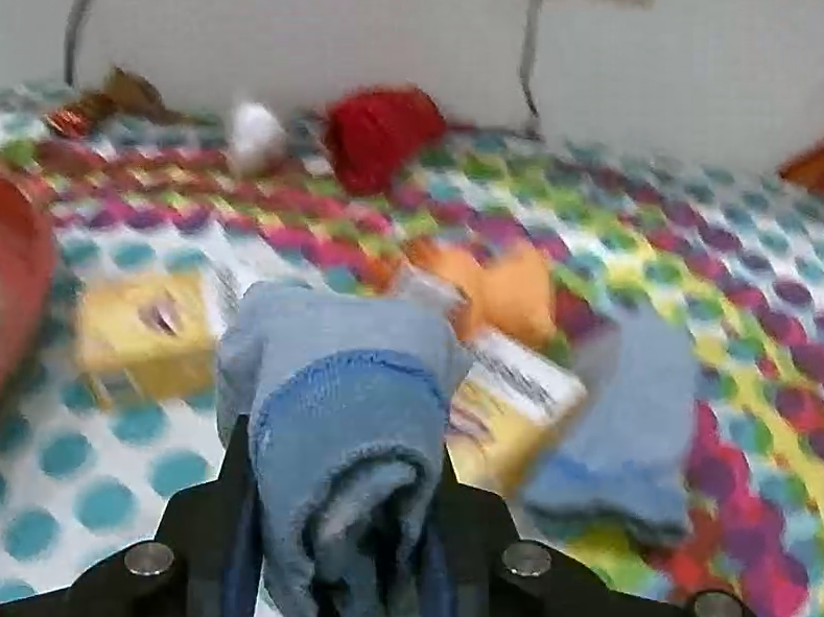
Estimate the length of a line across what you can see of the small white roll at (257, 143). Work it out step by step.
True size ~ 4.8 cm
Endpoints: (257, 101), (257, 173)
Apparent size = 173 - 101 = 72 px
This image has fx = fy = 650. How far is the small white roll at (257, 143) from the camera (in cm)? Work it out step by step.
Depth = focal length * true size / apparent size = 650 * 4.8 / 72 = 43.3 cm
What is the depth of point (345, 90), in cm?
47.0
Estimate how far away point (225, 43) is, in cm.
46.8
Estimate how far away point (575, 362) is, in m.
0.240
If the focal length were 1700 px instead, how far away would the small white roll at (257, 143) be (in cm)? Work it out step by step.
Depth = focal length * true size / apparent size = 1700 * 4.8 / 72 = 113.3 cm
